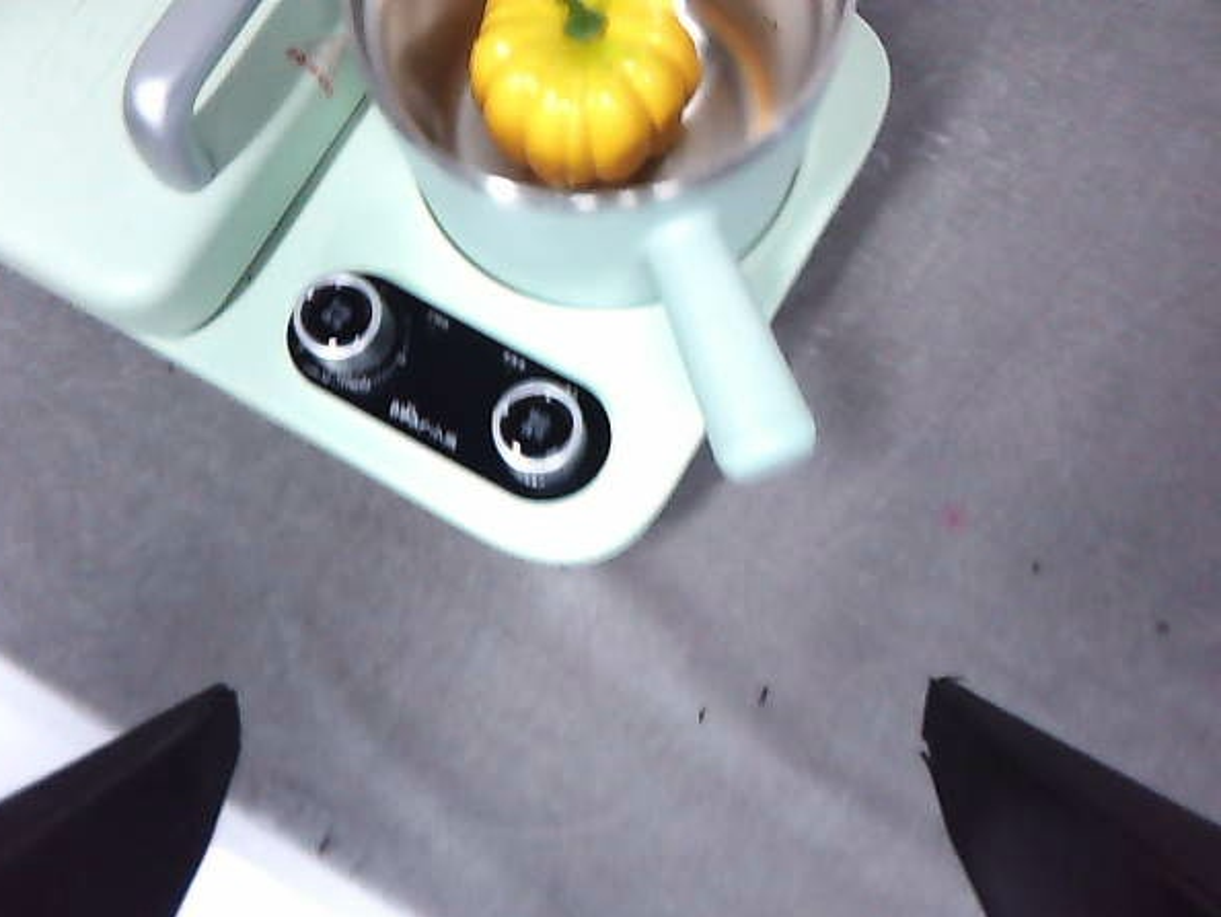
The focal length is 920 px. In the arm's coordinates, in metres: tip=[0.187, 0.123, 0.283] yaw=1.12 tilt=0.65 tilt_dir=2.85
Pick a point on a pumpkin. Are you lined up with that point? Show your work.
Pumpkin: at (584, 83)
Going straight down, the gripper lands at: (650, 735)
Gap right in the picture ≈ -0.016 m
Gap up in the picture ≈ 0.213 m
Picture right, in the arm's axes = (cos(yaw), sin(yaw)) = (cos(1.12), sin(1.12)) = (0.436, 0.900)
Picture up, in the arm's axes = (-sin(yaw), cos(yaw)) = (-0.900, 0.436)
Move = gap right × picture right + gap up × picture up = -0.016 × (0.436, 0.900) + 0.213 × (-0.900, 0.436) = (-0.199, 0.078) m
Goal = tip + move = (0.187, 0.123) + (-0.199, 0.078) = (-0.012, 0.201) m
Distance to move = √((-0.199)² + 0.078²) = 0.214 m
Lined up (within 0.02 m)? 0.214 ≥ 0.02, so no
